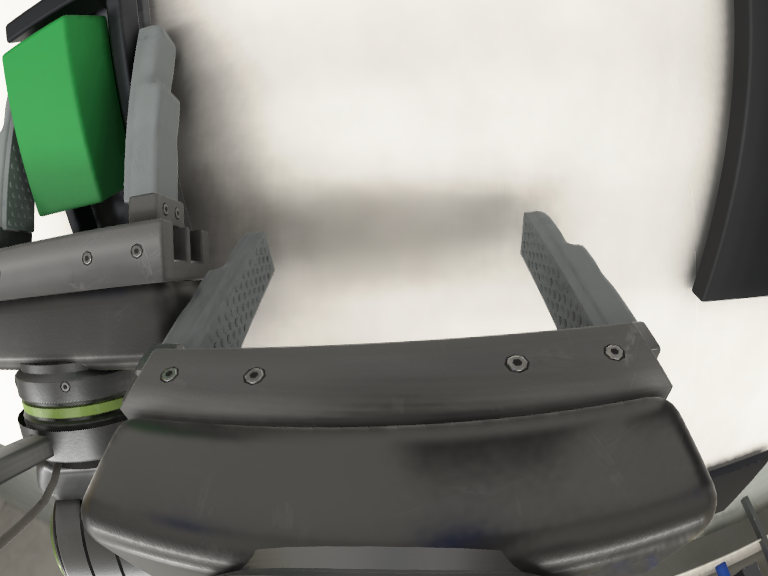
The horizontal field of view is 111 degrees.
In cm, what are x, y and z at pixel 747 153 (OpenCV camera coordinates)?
(17.6, -6.5, 12.7)

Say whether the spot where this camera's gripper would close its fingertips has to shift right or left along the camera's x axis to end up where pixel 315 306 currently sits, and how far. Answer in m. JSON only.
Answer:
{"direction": "left", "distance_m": 0.040}

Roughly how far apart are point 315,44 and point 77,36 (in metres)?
0.10

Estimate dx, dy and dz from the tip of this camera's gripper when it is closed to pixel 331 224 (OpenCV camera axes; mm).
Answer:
(-29, -10, 19)

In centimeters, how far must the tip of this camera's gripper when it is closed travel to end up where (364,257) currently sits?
3.1

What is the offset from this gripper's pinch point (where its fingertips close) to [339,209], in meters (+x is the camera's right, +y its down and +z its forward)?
(-0.025, -0.016, 0.015)

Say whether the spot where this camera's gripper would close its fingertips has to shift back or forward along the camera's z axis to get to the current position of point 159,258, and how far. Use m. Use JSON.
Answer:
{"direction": "back", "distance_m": 0.054}

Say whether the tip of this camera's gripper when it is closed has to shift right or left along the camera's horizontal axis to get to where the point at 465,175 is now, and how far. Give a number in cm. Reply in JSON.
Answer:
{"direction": "right", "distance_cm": 3.1}

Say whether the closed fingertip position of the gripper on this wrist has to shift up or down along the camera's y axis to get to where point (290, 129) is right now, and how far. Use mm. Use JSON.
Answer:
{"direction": "up", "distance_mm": 49}

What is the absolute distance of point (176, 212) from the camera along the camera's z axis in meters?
0.13

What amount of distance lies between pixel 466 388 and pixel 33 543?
22.139 feet

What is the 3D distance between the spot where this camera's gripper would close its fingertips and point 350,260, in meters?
0.04

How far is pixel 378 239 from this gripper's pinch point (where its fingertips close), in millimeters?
24

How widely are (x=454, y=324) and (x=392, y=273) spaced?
4.5cm

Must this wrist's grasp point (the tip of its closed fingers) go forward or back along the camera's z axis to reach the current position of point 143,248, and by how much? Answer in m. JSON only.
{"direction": "back", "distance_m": 0.055}

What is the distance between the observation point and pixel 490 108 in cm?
15.1

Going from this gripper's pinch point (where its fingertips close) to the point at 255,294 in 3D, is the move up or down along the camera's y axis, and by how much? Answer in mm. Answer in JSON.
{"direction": "down", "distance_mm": 22}

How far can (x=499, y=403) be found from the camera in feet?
0.21

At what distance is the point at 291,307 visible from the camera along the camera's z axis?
20.8 cm

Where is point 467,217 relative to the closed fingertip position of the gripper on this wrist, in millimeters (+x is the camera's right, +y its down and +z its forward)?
(34, -13, 14)
